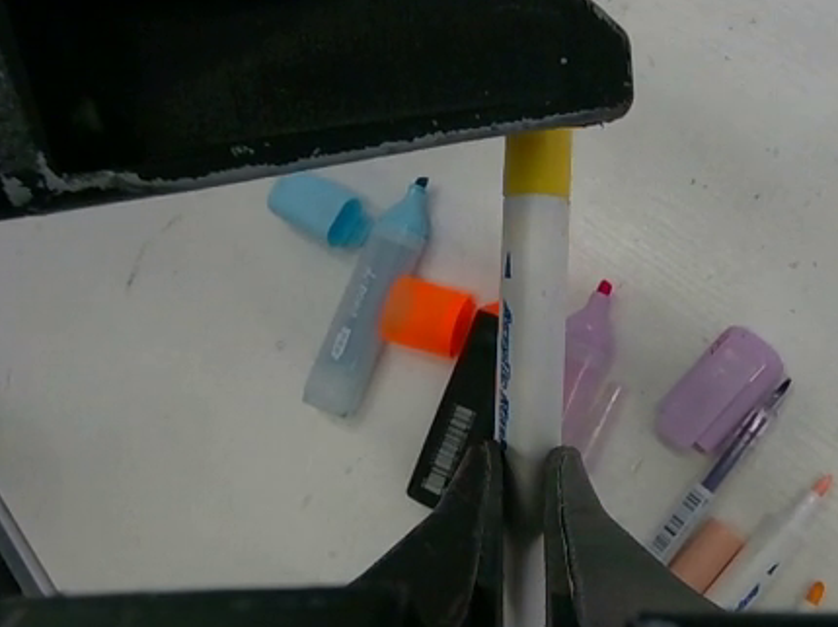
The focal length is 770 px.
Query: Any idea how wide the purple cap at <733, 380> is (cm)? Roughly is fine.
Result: 2 centimetres
